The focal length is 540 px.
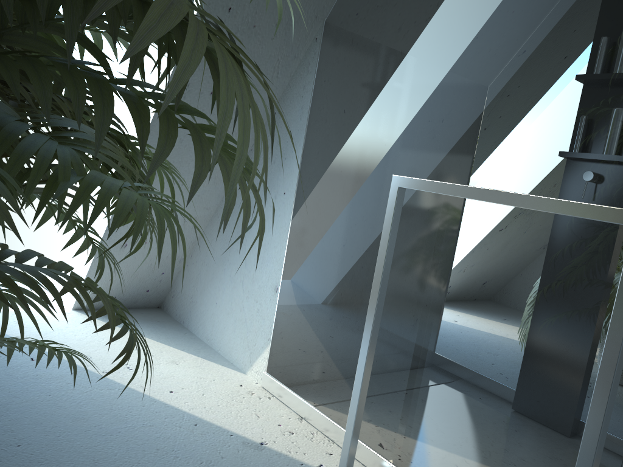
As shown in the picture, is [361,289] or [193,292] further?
[193,292]

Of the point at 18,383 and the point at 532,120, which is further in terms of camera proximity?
the point at 18,383

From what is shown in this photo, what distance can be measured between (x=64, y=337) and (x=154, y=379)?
51 cm

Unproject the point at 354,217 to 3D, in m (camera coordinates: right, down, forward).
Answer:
(0.14, -0.05, 1.72)

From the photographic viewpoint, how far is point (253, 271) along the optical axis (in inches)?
84.9

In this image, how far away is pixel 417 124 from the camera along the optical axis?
1.54 m

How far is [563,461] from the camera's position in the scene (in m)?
1.16

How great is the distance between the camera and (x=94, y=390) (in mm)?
1797

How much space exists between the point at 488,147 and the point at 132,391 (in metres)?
1.38

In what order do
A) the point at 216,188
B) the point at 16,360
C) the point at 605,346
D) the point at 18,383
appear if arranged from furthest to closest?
the point at 216,188, the point at 16,360, the point at 18,383, the point at 605,346

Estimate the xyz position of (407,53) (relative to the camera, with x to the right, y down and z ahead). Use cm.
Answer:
(28, -53, 158)

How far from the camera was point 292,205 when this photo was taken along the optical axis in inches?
77.8

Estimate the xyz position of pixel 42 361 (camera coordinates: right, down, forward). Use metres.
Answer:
(-0.97, 0.46, 1.95)

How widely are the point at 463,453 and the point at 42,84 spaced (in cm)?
130

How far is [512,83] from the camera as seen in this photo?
1.31 metres

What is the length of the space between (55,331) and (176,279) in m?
0.63

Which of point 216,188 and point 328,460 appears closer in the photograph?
point 328,460

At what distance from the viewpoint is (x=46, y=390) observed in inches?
68.3

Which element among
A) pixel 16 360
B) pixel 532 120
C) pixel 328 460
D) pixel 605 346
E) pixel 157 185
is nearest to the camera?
pixel 605 346

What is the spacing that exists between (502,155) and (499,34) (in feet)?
1.01

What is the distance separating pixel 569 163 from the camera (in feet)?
3.90

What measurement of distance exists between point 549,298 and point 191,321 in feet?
5.77

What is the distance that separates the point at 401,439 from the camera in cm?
151
